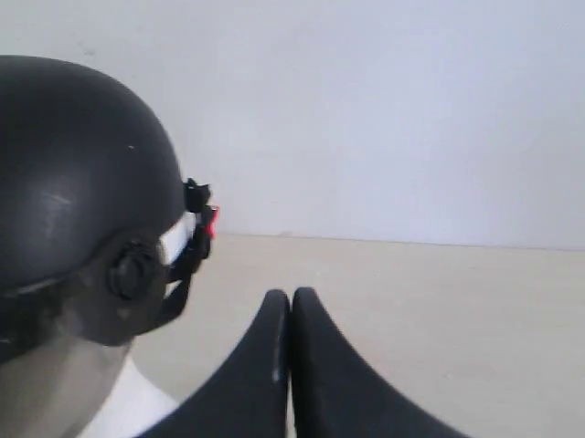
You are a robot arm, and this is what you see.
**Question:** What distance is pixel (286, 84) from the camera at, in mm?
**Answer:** 634 millimeters or so.

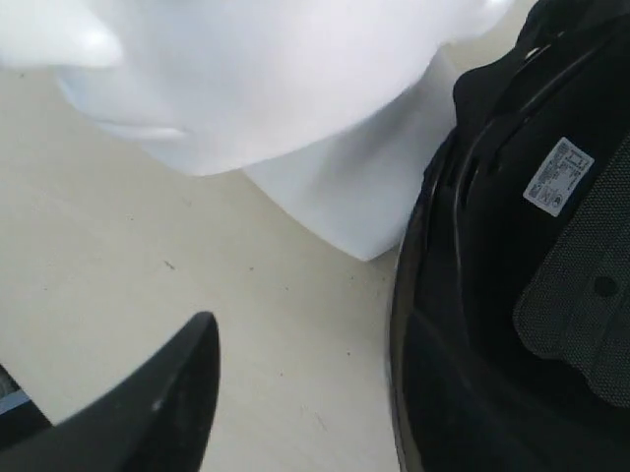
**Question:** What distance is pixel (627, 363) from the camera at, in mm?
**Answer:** 265 millimeters or so.

